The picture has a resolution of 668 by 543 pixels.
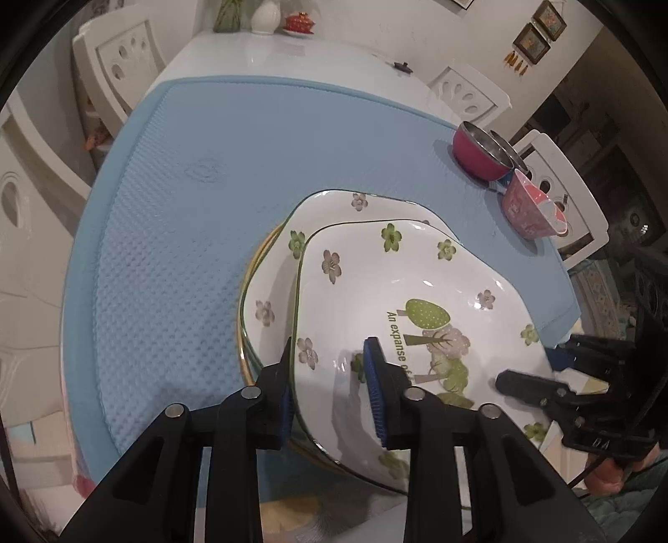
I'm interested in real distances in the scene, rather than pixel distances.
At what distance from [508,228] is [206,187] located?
1.370 feet

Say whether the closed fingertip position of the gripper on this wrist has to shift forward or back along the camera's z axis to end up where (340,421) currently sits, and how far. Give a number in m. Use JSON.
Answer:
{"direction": "back", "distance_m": 0.037}

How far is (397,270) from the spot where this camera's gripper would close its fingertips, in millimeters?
70

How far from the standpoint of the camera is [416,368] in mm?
142

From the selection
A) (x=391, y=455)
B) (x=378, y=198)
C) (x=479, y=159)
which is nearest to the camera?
(x=391, y=455)

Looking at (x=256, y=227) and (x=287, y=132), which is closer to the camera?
(x=256, y=227)

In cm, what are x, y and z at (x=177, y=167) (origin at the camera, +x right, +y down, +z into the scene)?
(-14.1, -10.2, 18.8)

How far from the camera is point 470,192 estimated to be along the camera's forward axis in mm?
337

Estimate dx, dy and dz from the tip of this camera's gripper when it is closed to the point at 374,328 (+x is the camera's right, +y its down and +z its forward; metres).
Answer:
(0.025, -0.006, 0.015)

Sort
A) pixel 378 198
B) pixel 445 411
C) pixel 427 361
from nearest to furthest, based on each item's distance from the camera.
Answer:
pixel 445 411 < pixel 427 361 < pixel 378 198

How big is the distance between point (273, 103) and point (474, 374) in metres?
0.368

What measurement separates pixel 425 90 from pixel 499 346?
0.825 metres

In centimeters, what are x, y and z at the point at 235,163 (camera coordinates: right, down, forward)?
(-9.0, -10.8, 21.0)

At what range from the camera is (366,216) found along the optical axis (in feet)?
0.582

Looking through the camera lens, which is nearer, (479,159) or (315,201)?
(315,201)

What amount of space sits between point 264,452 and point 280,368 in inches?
3.04

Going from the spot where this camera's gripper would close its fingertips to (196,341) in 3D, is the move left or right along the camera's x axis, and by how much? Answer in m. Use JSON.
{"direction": "left", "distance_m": 0.082}

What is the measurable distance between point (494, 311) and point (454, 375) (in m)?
0.065

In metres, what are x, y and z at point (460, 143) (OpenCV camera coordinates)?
(0.210, -0.220, 0.336)

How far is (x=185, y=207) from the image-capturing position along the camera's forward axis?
174 mm

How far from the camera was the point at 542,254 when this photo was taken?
359 millimetres

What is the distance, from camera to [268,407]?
7.3cm

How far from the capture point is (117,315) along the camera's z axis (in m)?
0.123

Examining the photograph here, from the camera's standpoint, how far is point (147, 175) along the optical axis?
17.3cm

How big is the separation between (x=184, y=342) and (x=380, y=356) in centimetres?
11.6

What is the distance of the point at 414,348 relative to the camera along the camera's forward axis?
0.148m

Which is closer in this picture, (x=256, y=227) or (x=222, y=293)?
(x=222, y=293)
